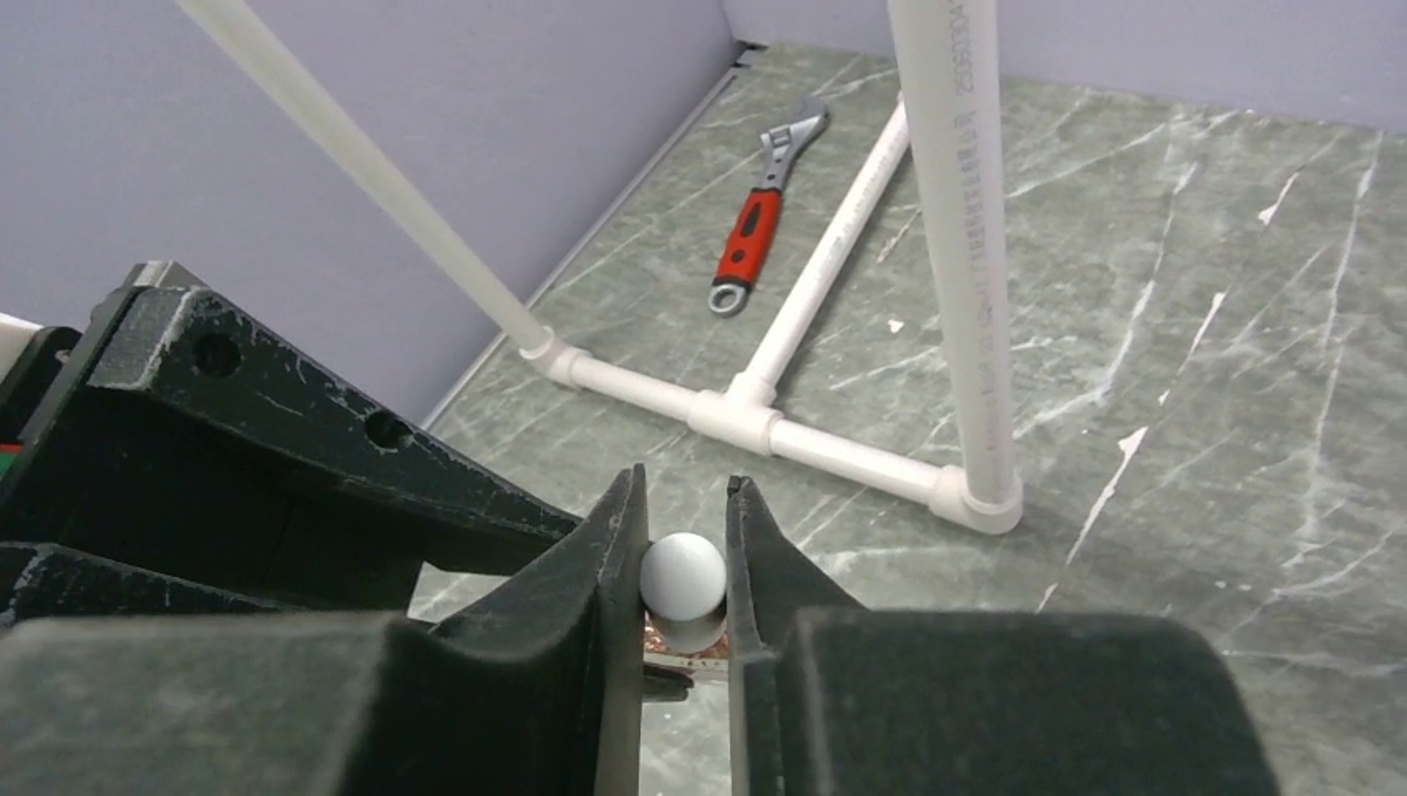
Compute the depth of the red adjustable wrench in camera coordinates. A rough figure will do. 61 centimetres.
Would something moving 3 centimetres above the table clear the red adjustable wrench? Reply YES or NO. YES.
